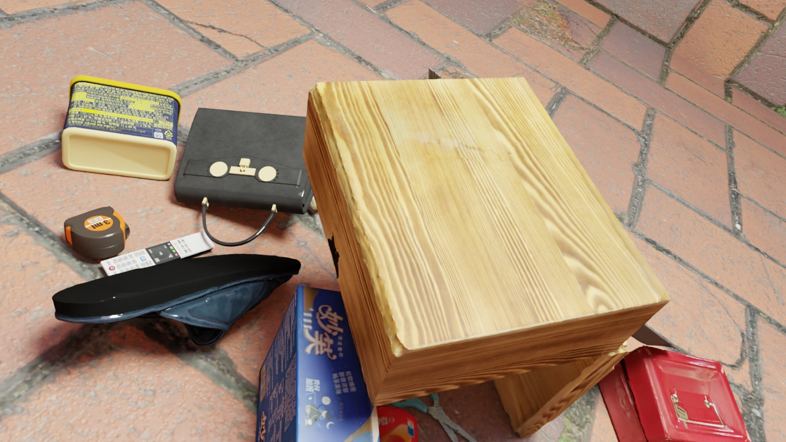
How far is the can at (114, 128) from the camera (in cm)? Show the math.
Opposite edges: (64, 123), (177, 137)
Actual span ≈ 14.8 cm
Span in pixels = sqrt((177 - 64)^2 + (137 - 123)^2) = 114 px
Focal length ≈ 560 px
Depth = focal length * actual span / span in pixels = 560 * 14.8 / 114 = 72.7 cm
